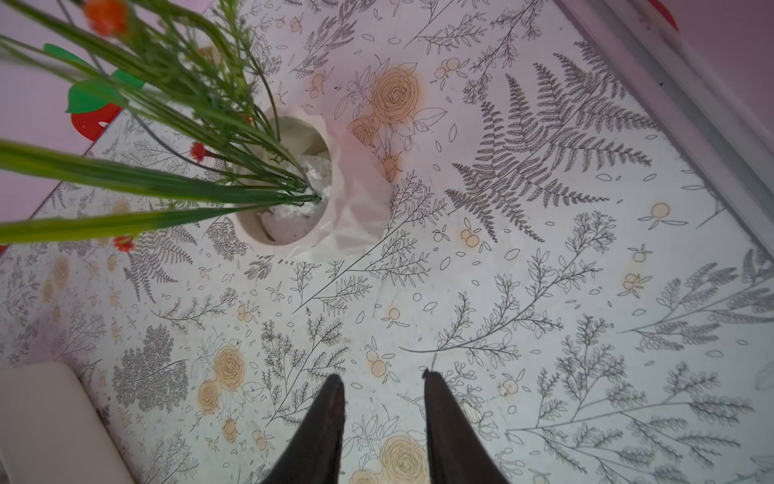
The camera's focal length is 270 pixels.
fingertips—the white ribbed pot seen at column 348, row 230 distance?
roughly 90 millimetres
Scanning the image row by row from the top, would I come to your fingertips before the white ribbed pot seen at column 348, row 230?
no
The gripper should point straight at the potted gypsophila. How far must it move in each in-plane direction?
left: 50 millimetres; up: 40 millimetres
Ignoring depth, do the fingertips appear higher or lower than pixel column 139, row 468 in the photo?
higher
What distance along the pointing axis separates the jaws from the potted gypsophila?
roughly 99 millimetres
